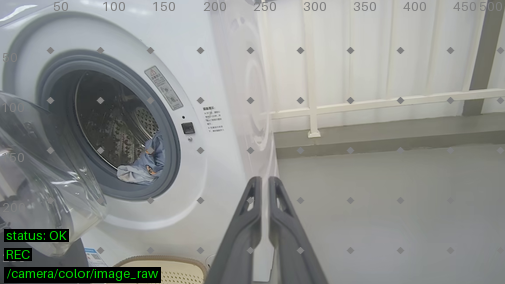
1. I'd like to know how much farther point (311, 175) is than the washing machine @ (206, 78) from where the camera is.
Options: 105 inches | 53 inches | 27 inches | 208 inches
27 inches
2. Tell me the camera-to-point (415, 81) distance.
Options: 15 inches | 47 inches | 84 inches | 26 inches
47 inches
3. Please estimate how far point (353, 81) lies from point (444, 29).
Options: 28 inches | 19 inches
19 inches
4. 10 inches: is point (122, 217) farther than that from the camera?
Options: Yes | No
Yes
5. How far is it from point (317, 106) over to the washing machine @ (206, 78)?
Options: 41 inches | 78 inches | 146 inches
41 inches
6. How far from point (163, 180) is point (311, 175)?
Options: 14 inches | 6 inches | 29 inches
29 inches
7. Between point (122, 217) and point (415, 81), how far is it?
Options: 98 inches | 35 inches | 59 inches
59 inches
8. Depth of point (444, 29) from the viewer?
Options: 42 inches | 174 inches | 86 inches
42 inches
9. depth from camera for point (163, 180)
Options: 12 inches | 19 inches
19 inches
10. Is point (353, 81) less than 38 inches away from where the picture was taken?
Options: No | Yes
No
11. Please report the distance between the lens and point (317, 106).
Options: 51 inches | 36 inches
51 inches
